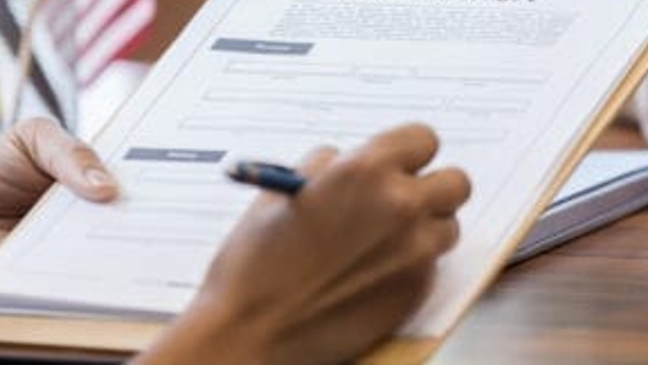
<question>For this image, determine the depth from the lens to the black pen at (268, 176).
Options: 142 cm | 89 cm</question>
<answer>142 cm</answer>
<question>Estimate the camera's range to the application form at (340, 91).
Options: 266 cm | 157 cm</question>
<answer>157 cm</answer>
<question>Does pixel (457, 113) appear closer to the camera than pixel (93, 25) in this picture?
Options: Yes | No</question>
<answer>Yes</answer>
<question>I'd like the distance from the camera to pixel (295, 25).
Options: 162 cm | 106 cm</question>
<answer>162 cm</answer>
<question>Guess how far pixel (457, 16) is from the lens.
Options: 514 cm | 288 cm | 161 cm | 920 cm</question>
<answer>161 cm</answer>
